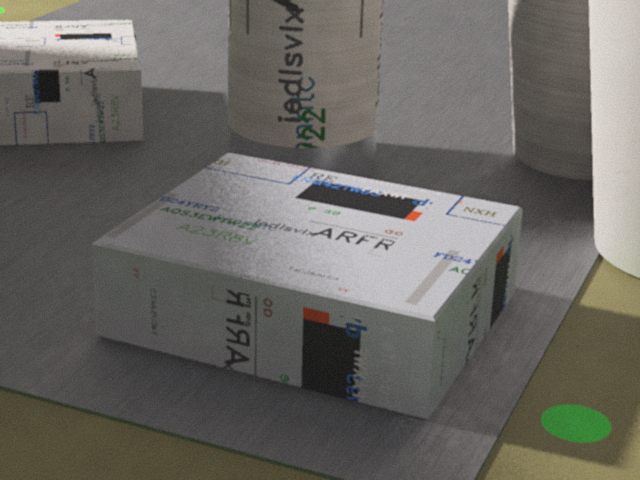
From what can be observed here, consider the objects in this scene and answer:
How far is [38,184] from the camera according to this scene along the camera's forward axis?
43.5 centimetres

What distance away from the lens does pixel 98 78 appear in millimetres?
462

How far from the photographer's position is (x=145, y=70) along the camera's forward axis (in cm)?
55.8

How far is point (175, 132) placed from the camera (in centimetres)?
48.6

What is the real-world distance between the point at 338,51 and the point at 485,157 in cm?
8.1

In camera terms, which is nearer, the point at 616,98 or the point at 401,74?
the point at 616,98

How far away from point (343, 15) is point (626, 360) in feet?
0.49

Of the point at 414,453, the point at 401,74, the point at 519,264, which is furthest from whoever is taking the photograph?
the point at 401,74

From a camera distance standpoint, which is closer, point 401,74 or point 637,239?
point 637,239

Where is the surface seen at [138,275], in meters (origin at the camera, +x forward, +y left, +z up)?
(0.324, 0.046, -0.009)

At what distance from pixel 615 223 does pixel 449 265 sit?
8.4 centimetres

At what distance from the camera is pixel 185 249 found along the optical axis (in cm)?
32.4

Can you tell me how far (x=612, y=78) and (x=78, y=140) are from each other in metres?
0.20

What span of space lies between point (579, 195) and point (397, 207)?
11.0 cm

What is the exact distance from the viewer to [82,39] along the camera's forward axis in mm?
496

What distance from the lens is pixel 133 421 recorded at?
302 millimetres

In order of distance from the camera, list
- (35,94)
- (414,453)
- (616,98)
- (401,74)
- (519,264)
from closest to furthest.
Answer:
(414,453)
(616,98)
(519,264)
(35,94)
(401,74)

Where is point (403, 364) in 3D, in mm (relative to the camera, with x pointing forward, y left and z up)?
(301, -20, -29)

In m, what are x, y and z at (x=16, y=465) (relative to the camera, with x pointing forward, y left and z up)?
(0.286, 0.068, -0.051)

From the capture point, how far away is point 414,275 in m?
0.31

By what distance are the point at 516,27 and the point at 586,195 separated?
64 mm

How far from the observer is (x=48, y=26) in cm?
51.2

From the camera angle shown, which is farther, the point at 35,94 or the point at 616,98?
the point at 35,94
